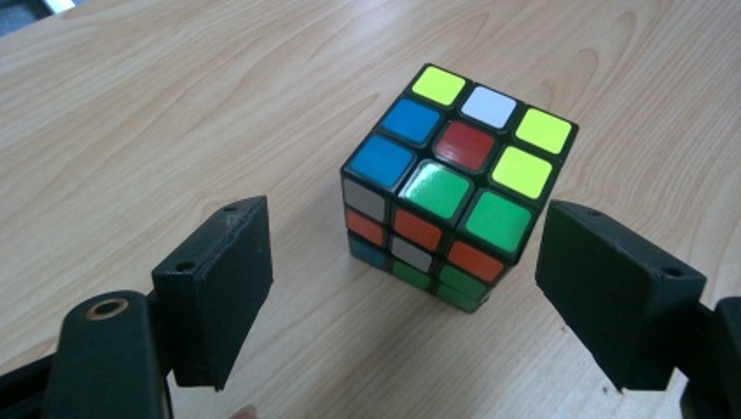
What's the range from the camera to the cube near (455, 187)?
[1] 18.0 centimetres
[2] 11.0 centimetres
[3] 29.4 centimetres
2
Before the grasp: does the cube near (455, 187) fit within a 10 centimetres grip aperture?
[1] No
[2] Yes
2
